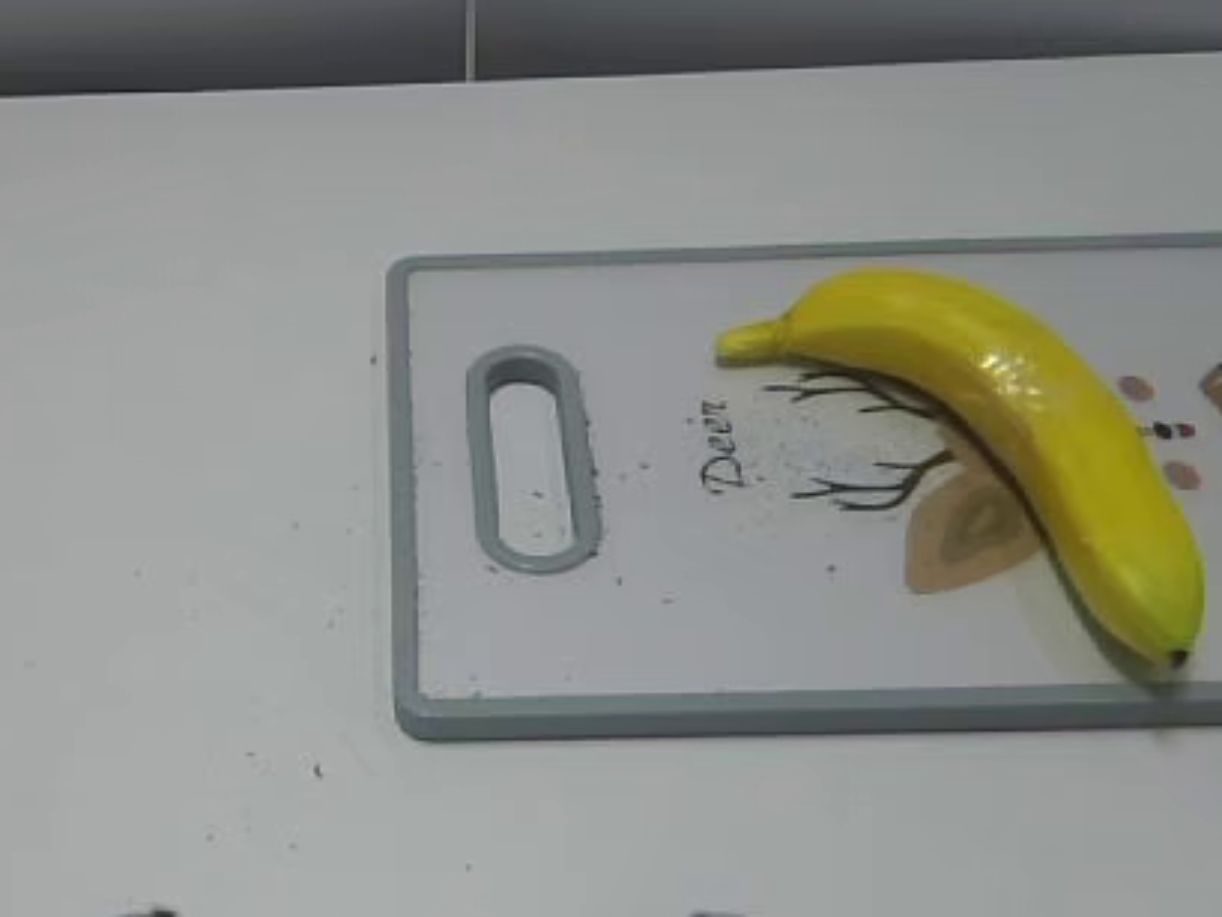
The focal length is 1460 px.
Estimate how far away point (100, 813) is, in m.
0.41
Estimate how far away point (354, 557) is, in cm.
46.8
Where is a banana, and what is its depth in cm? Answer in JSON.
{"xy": [927, 330], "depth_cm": 48.4}
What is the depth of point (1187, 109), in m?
0.62
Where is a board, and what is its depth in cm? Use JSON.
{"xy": [736, 548], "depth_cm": 45.8}
